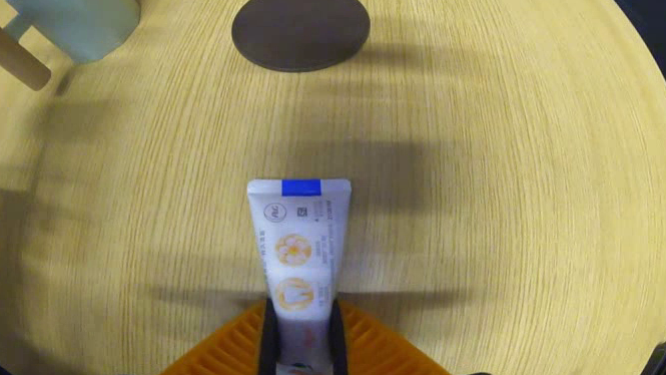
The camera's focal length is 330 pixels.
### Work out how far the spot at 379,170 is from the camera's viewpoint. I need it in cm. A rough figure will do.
It's about 15 cm away.

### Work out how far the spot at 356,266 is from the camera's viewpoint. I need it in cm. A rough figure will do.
It's about 14 cm away.

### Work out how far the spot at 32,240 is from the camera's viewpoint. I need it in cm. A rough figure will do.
It's about 13 cm away.

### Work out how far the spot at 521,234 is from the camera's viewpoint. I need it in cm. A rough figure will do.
It's about 14 cm away.

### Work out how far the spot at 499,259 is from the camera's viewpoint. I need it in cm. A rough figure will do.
It's about 14 cm away.

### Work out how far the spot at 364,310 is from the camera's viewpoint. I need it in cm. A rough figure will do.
It's about 13 cm away.

